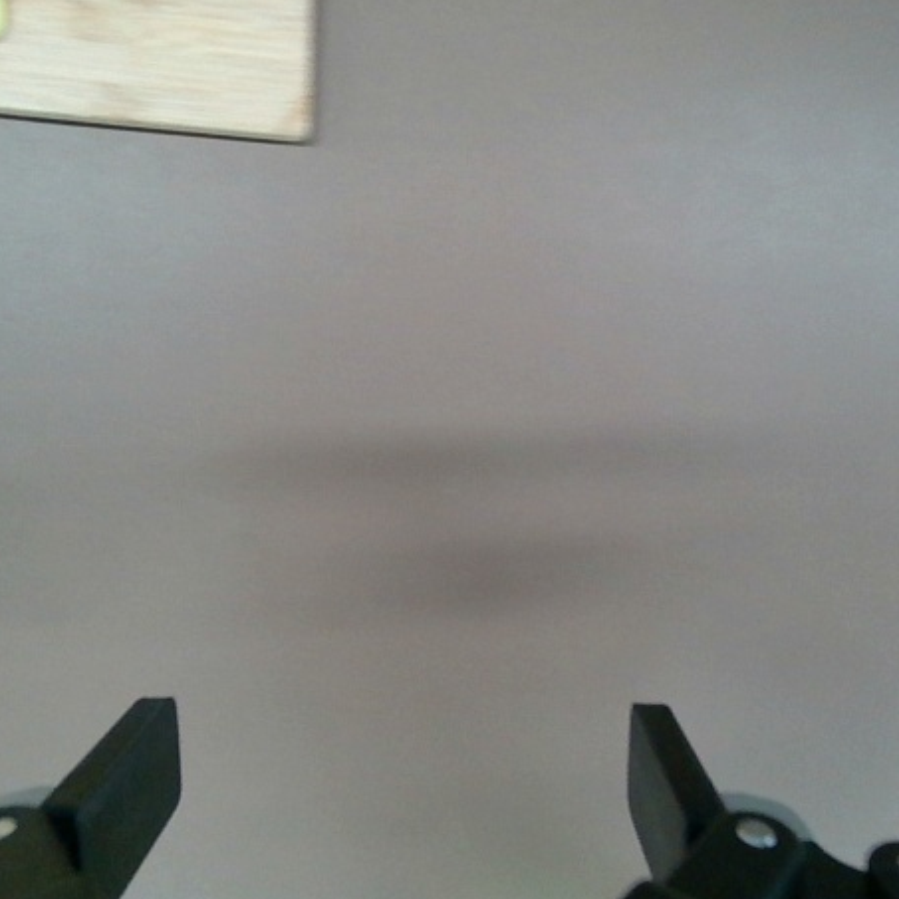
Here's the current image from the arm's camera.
Prompt: distance gripper fingertips→the board @ 124,50 in centimetres? Answer in JSON.
Response: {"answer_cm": 38.9}

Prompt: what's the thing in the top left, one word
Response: board

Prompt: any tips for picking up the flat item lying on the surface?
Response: Grip it by an edge and keep it level, since something may be resting on it.

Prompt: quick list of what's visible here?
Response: wooden board, grey surface, black gripper fingers, sliver of something yellow-green

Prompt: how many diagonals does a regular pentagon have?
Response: five

